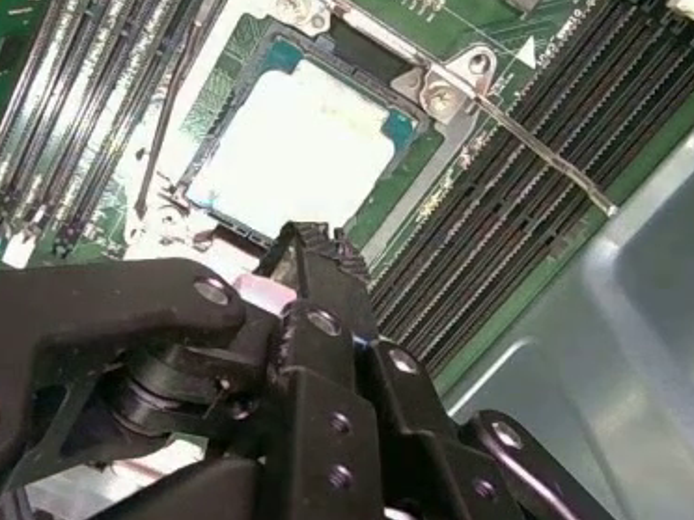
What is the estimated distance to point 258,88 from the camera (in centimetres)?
19.8

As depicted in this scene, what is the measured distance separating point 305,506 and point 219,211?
15.1cm

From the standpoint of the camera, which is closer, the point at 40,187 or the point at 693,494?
the point at 693,494

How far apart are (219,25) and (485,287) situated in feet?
0.38

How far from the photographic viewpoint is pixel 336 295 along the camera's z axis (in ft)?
0.46

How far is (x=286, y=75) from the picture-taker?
19.7 cm

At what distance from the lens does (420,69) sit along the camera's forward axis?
0.673ft

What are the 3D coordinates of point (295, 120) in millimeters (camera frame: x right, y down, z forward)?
(-14, -37, 203)

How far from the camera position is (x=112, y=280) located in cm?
10.0

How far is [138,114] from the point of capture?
0.20 meters

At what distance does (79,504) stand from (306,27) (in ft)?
0.70

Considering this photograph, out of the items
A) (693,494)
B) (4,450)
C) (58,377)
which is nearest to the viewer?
(4,450)

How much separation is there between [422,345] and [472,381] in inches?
0.87

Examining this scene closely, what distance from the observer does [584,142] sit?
8.65 inches

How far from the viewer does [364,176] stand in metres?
0.21

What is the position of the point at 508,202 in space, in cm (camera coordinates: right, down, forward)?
(4.6, -1.7, 22.4)

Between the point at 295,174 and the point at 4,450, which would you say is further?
the point at 295,174

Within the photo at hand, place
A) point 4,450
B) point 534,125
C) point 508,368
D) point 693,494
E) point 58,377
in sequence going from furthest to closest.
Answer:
point 508,368, point 534,125, point 693,494, point 58,377, point 4,450

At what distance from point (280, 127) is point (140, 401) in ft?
0.38

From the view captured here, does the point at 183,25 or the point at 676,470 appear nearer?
the point at 676,470

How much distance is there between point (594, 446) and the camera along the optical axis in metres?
0.20

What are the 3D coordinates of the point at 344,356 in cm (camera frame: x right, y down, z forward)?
(-0.1, 1.5, 11.7)
